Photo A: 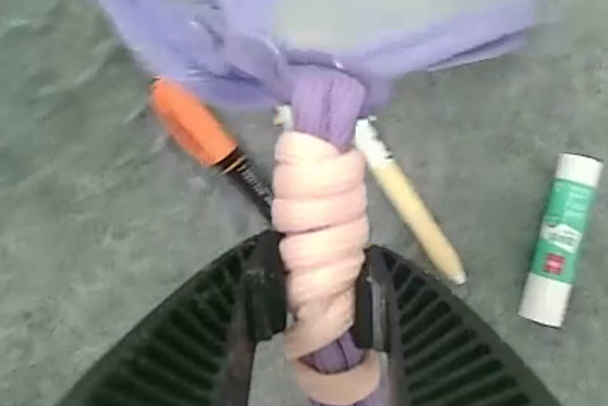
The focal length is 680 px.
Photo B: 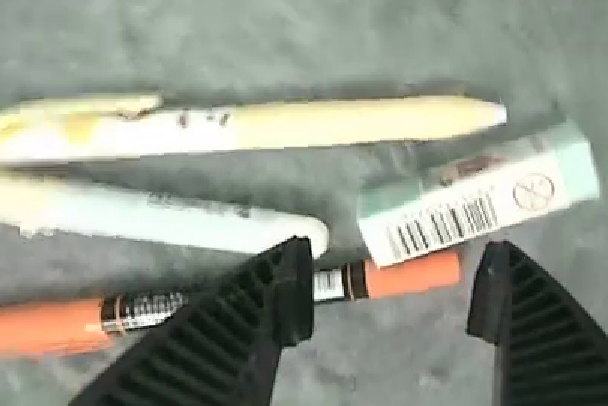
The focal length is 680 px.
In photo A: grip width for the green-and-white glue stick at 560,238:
0.019 m
